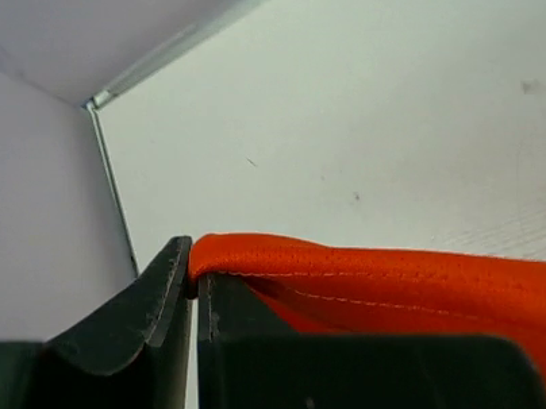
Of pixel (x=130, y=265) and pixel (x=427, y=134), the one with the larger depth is pixel (x=130, y=265).
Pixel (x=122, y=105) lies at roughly 28.4 inches from the camera.
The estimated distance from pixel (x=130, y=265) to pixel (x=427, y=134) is 15.5 inches.
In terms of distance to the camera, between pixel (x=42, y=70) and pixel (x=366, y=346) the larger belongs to pixel (x=42, y=70).
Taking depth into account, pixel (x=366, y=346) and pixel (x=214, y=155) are 24.5 inches apart.
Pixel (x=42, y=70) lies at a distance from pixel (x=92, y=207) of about 7.5 inches.
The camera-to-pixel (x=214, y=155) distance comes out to 25.5 inches.
